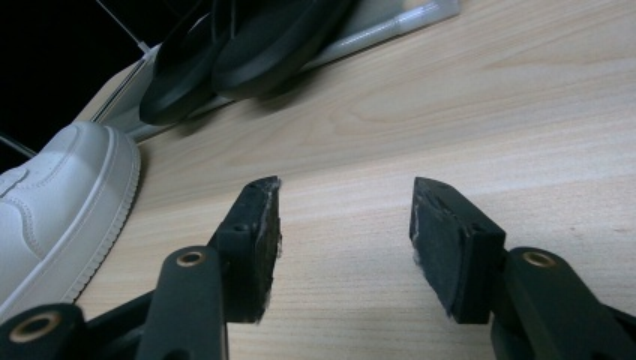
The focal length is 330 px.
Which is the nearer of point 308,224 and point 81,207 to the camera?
point 308,224

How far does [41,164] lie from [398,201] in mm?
256

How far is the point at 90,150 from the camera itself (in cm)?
25.0

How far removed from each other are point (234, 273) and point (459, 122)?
113 millimetres

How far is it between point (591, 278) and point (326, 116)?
0.463ft

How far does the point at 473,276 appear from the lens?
6.9 centimetres

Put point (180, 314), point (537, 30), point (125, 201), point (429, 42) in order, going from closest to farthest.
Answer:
point (180, 314)
point (537, 30)
point (429, 42)
point (125, 201)

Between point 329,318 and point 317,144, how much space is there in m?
0.094

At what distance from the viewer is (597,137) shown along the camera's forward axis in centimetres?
10.7

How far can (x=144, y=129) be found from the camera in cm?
31.6

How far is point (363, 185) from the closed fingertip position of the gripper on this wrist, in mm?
37

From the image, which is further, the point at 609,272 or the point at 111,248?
the point at 111,248

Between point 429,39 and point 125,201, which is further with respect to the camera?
point 125,201

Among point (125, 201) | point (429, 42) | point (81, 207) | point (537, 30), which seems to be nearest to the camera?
point (537, 30)

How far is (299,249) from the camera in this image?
0.472ft

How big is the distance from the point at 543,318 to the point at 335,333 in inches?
2.98

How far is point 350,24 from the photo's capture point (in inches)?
8.91

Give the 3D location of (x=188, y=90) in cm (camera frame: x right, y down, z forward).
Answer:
(-9.7, -6.7, 24.3)

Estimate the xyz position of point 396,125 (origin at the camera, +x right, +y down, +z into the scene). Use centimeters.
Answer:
(3.8, -2.6, 15.8)

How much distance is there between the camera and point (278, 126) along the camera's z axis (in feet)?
0.699

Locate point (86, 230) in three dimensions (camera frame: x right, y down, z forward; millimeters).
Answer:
(-159, 35, 222)

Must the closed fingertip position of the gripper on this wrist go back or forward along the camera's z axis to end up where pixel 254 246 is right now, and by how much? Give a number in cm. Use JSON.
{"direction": "back", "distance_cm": 4.0}

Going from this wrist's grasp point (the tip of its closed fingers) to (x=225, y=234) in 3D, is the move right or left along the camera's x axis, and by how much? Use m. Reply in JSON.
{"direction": "left", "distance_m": 0.029}

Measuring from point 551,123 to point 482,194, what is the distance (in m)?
0.037

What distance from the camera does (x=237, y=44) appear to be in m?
0.232

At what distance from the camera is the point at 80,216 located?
0.727 ft

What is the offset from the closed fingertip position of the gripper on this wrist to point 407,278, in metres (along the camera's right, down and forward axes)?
(0.022, 0.027, 0.000)
